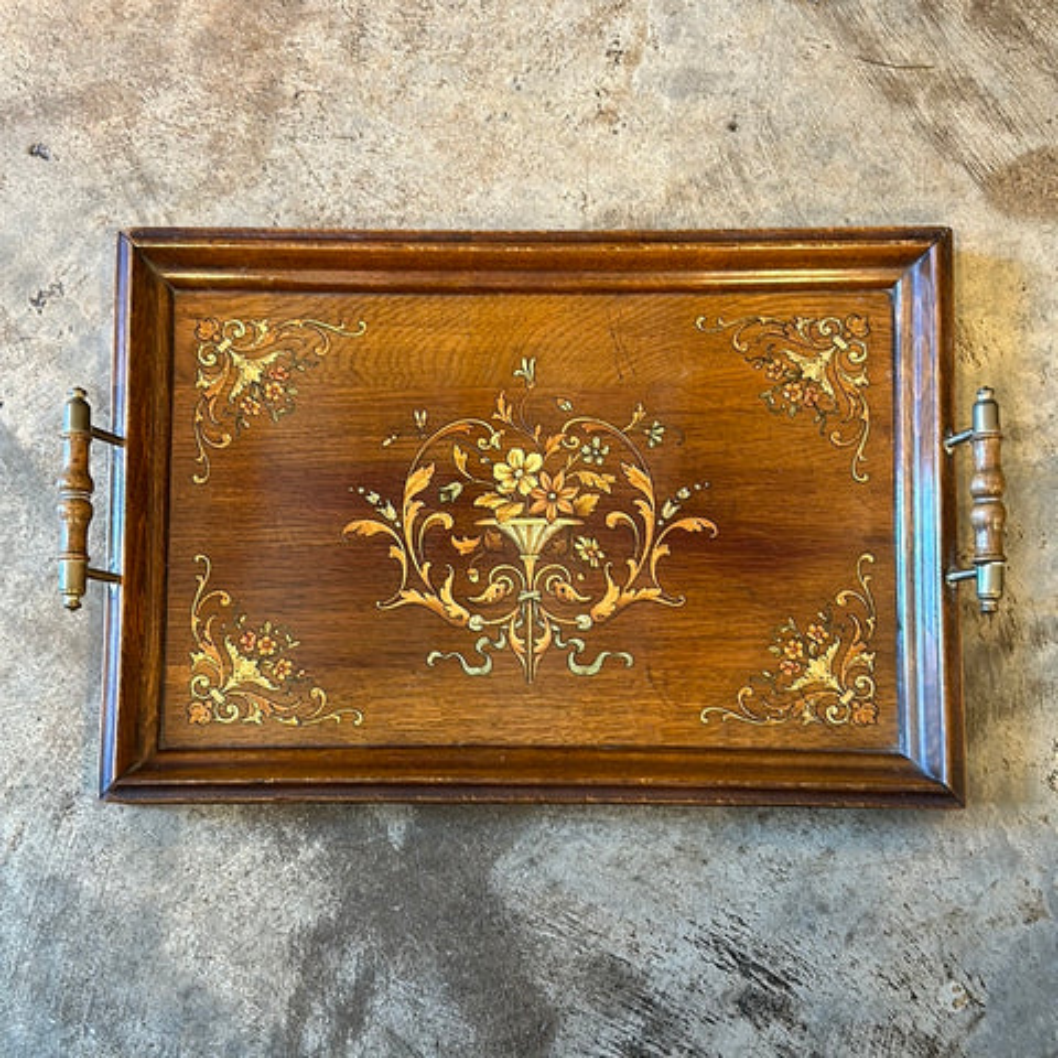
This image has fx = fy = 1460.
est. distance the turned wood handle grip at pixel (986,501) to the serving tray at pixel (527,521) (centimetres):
27.0
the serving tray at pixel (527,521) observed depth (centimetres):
89.3
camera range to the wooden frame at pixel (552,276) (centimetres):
90.6
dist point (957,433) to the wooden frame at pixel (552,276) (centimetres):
26.7
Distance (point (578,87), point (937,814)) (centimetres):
50.9
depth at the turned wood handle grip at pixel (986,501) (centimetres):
84.8
